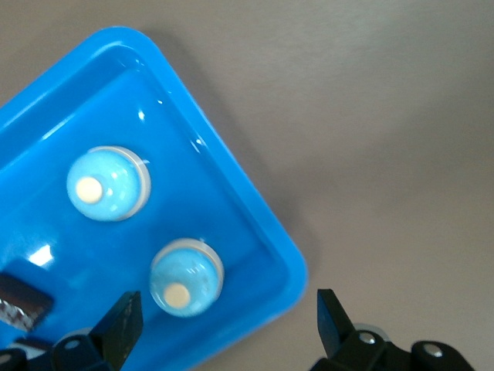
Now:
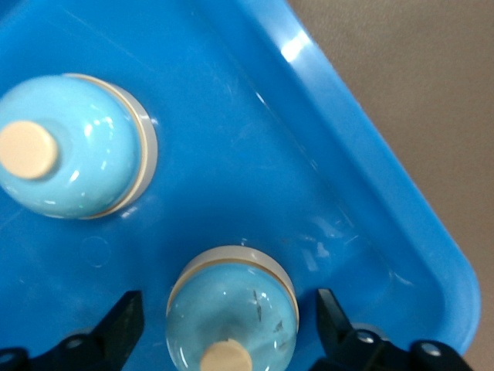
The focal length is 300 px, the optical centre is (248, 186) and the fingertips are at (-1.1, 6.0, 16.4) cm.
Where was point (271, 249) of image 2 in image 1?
[210, 241]
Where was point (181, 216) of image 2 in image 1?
[164, 219]
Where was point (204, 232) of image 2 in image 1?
[175, 229]
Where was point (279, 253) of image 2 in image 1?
[215, 244]
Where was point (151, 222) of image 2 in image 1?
[147, 222]
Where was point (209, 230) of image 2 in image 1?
[177, 228]
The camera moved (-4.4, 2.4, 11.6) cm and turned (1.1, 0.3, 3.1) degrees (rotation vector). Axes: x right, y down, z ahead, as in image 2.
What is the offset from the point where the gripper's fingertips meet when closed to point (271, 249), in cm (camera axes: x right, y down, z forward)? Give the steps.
Match in image 1: (210, 241)
Lens distortion: small
Corrected for the turn = (210, 241) rotated by (-1.1, -0.3, -3.1) degrees = (211, 249)
Shift in x = 211 - 271 = -60 px
Pixels from centre = 211 - 248 = -37 px
Depth = (focal length * move right - pixels from centre * move ahead) / shift = (300 * (-4.4) - (-37) * 11.6) / (-60) = (-1320 - (-429.2)) / (-60) = -890.8 / (-60) = 14.8 cm
Right of the camera = (x - centre x) * depth / focal length = (271 - 248) * 14.8 / 300 = 1.1 cm
Down from the camera = (y - centre y) * depth / focal length = (249 - 186) * 14.8 / 300 = 3.1 cm
From the fingertips = (right, down, depth) - fingertips = (1.1, 3.1, 14.8) - (-1.1, 6.0, 16.4) = (2.2, -2.9, -1.6) cm
If I closed now, would that point be between the fingertips? no
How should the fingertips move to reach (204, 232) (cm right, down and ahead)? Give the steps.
Match in image 1: (175, 229)
Lens distortion: small, but the parallax is too slight for a reliable depth
Estimated depth: about 14.9 cm
Right of the camera = (x - centre x) * depth / focal length = (204 - 248) * 14.9 / 300 = -2.2 cm
Down from the camera = (y - centre y) * depth / focal length = (232 - 186) * 14.9 / 300 = 2.3 cm
From the fingertips = (right, down, depth) - fingertips = (-2.2, 2.3, 14.9) - (-1.1, 6.0, 16.4) = (-1.1, -3.7, -1.5) cm
If I closed now, would that point be between the fingertips? no
